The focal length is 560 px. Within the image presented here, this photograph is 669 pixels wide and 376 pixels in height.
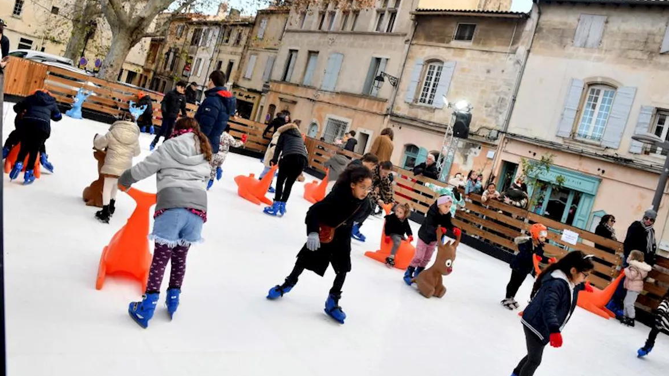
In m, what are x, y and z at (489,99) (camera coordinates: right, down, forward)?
(5.59, -3.21, 19.88)

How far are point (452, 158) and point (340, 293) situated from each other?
16.2 meters

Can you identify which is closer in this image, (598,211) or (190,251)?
(190,251)

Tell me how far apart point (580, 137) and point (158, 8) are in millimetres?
15136

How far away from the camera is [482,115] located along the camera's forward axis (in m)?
20.0

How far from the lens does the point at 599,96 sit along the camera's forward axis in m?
17.4

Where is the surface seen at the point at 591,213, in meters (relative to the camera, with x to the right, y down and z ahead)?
(7.88, 0.79, 16.88)

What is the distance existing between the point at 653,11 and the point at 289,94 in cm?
1772

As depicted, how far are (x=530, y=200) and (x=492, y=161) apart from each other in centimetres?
220

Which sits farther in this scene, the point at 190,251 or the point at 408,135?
the point at 408,135

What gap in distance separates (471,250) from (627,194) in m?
6.65

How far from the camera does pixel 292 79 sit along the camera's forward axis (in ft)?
97.4

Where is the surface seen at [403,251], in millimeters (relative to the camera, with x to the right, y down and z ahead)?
(1022, 928, 8137)

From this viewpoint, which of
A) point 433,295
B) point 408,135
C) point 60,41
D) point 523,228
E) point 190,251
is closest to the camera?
point 190,251

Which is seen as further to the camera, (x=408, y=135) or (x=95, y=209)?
(x=408, y=135)

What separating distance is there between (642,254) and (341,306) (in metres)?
6.10

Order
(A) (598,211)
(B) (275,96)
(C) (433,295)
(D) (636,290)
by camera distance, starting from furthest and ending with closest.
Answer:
(B) (275,96) > (A) (598,211) > (D) (636,290) > (C) (433,295)

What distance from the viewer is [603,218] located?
11217mm

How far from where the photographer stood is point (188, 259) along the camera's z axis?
18.6 feet

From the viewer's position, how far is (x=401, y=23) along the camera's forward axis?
2399 centimetres

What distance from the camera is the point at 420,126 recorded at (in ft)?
71.6

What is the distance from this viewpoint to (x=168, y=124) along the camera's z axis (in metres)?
13.5

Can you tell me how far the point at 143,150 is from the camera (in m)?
14.0
